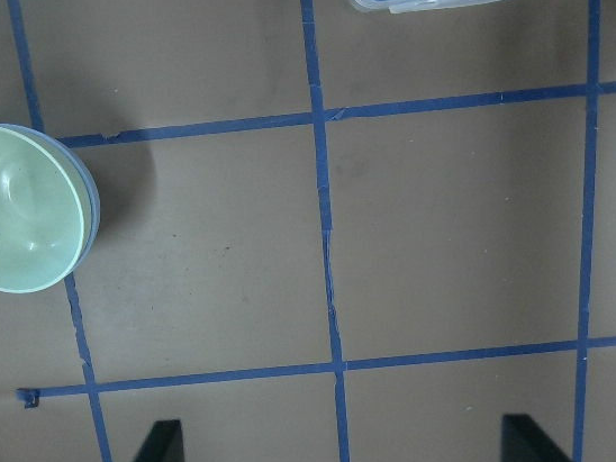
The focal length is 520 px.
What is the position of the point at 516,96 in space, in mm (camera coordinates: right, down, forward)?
(179, -116, 454)

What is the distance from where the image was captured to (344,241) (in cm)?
48.3

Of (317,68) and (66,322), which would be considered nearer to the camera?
(317,68)

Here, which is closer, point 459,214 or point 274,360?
point 459,214

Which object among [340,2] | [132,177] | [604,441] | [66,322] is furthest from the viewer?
[604,441]

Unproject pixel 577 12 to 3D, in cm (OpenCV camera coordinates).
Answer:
(22.5, -18.2, 44.1)

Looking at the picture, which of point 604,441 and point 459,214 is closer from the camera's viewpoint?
point 459,214

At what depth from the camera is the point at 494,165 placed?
0.466 metres

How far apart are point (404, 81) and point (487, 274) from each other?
19.3 cm

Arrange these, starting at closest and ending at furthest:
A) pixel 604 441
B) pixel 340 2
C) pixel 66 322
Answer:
pixel 340 2, pixel 66 322, pixel 604 441

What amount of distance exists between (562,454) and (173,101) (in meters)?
0.410

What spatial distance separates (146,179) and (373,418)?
32.2 centimetres

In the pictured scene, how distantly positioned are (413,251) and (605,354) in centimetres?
22.1

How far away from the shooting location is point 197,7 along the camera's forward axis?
0.436 m

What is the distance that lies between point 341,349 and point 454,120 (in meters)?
0.236

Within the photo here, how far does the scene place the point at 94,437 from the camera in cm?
52.7

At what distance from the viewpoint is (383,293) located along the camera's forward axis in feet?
1.623

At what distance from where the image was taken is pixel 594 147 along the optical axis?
465 mm

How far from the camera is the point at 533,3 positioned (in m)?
0.439

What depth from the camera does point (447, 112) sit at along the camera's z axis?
0.456 m

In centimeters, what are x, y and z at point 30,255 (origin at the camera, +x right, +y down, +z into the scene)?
(-24.4, 2.2, 45.5)

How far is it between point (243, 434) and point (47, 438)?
201 mm

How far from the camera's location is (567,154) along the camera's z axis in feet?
1.527
